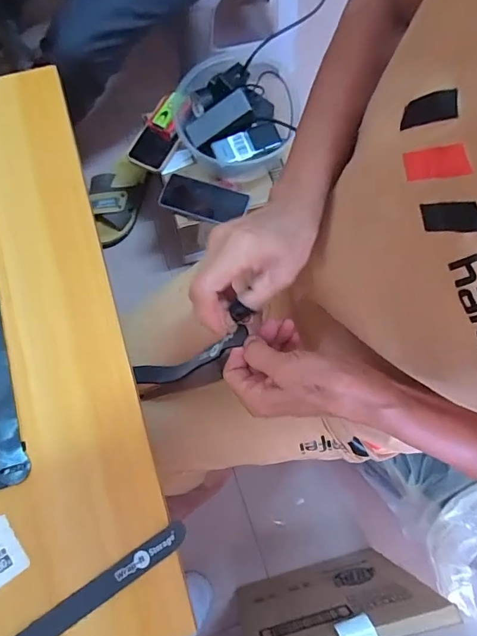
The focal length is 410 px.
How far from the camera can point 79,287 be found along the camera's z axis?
0.465 m

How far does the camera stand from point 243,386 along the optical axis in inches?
12.27

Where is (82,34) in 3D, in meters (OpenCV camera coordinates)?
(-0.269, -0.483, 0.714)

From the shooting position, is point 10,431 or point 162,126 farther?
point 162,126

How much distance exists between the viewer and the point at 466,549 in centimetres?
60.7

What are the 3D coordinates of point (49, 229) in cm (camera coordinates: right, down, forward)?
(-22.6, -10.5, 48.2)

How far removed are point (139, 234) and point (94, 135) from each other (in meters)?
0.308

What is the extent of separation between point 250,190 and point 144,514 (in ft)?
2.081

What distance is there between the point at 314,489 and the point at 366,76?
771 mm

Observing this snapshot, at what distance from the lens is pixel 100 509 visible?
343mm

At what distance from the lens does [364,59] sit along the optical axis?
335 mm

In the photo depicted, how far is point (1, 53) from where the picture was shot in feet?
3.632

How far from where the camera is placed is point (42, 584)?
316mm

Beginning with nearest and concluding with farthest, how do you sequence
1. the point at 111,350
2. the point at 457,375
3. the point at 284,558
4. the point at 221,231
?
the point at 457,375, the point at 221,231, the point at 111,350, the point at 284,558

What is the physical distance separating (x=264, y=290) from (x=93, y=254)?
0.881 ft

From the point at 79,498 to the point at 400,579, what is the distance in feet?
1.882

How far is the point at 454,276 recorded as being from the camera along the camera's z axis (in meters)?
0.227

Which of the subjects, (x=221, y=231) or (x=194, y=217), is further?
(x=194, y=217)

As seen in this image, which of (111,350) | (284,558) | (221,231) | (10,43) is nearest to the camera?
(221,231)

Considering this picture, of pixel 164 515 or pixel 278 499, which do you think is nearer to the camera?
pixel 164 515

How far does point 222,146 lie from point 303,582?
0.807 meters

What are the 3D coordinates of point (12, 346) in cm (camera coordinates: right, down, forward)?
(-22.6, 2.9, 39.7)

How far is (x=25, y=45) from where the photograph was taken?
1.130 meters
